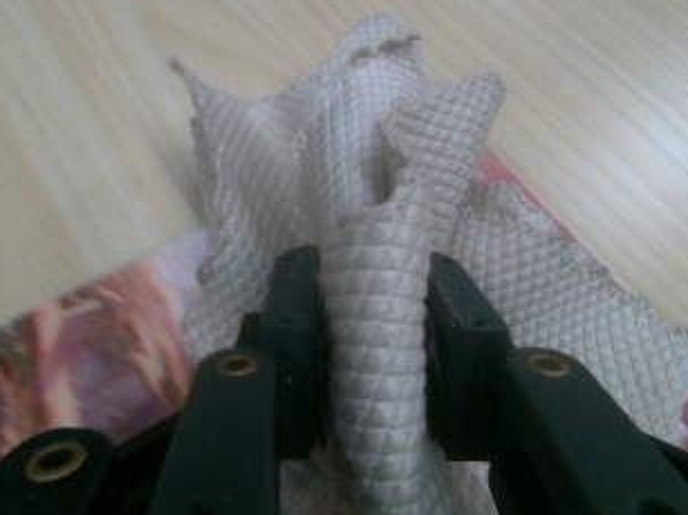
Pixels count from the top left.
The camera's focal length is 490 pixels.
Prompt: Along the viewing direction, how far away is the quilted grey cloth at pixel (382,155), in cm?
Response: 9.7 cm

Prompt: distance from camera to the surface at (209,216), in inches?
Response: 3.9 in

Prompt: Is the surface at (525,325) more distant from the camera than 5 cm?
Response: yes

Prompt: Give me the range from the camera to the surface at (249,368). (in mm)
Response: 67 mm

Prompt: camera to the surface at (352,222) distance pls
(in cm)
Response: 7.7 cm

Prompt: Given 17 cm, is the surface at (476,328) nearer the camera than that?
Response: yes

